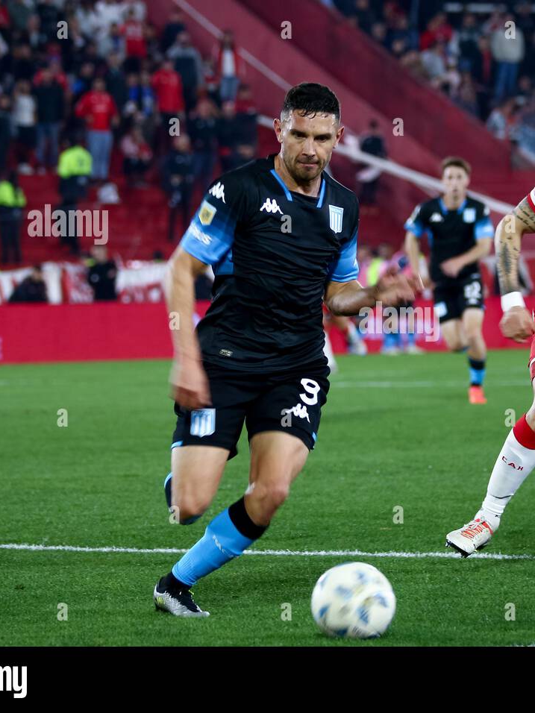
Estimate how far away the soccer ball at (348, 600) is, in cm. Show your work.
Edges: (310, 600), (396, 600)
Real size ≈ 32.7 cm
Size in the image = 396 − 310 = 86 px
Focal length ≈ 1310 px
Distance = focal length × real size ÷ size in the image = 1310 × 32.7 ÷ 86 = 498.1 cm
